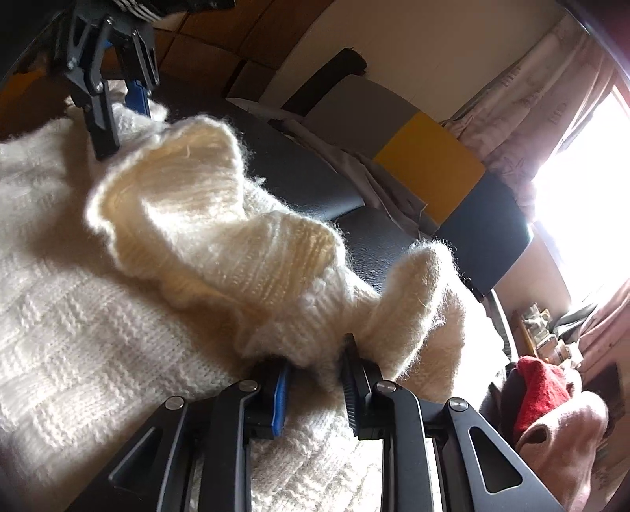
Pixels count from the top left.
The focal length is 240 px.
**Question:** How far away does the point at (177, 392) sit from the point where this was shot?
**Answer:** 8.0 centimeters.

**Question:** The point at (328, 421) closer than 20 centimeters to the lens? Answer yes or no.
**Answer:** Yes.

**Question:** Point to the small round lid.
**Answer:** No small round lid in view, so I can't say.

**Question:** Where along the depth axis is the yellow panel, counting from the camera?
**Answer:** 80.8 centimeters.

